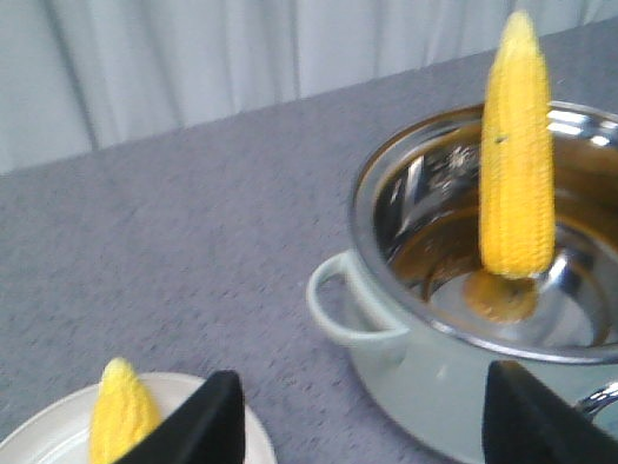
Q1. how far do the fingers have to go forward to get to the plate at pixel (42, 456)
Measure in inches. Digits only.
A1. 8

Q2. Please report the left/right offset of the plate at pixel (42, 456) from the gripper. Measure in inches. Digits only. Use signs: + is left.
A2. 8

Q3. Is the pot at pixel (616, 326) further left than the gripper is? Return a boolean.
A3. false

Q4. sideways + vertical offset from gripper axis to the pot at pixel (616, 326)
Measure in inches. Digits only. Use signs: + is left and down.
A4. -7, 5

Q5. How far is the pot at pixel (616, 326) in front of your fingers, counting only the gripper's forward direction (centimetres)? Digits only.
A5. 26

